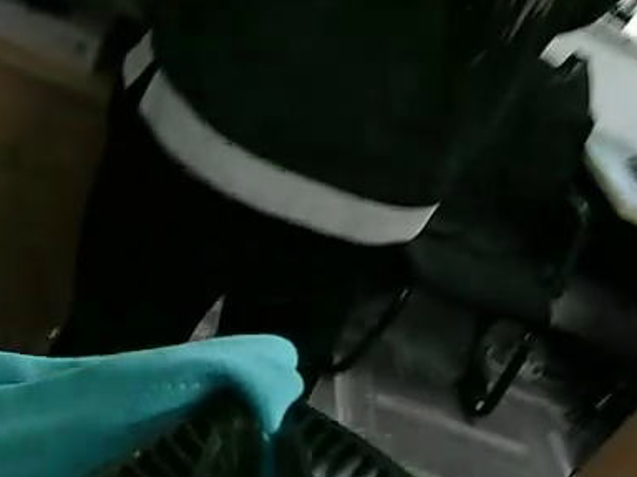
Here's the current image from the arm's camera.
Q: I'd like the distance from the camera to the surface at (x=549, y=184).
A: roughly 212.2 centimeters
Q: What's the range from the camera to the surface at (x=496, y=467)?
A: roughly 189.5 centimeters
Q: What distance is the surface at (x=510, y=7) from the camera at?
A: roughly 72.3 centimeters
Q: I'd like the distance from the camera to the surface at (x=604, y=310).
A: roughly 211.3 centimeters
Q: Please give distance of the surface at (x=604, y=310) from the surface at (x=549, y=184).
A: roughly 38.6 centimeters
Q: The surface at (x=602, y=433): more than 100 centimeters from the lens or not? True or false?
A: true
